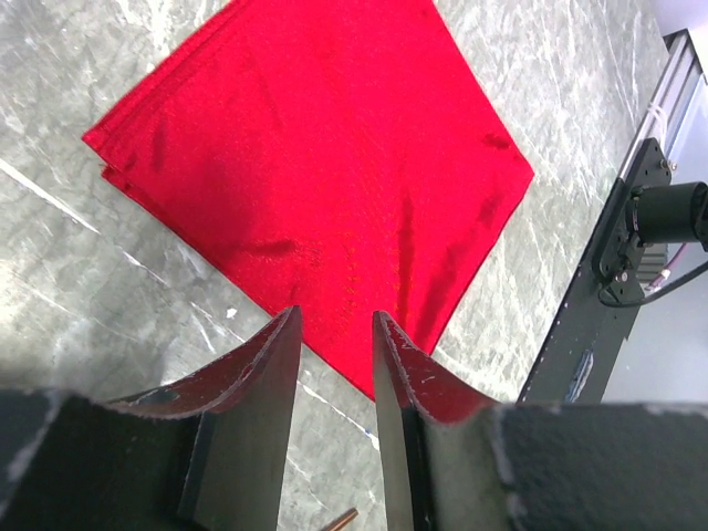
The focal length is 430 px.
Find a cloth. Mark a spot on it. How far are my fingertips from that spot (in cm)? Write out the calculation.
Where the fingertips would meet: at (335, 319), depth ≈ 14.9 cm
Cloth: at (321, 143), depth ≈ 26.4 cm
Forward = object depth - fingertip depth = 26.4 - 14.9 = 11.5 cm
Right of the fingertips ≈ -1.3 cm
Down from the fingertips ≈ -9.4 cm
Straight-line distance = √(forward² + right² + down²) = √(11.5² + (-1.3)² + (-9.4)²) = 14.9 cm
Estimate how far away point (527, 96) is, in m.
0.383
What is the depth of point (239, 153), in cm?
23.6
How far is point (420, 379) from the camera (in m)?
0.086
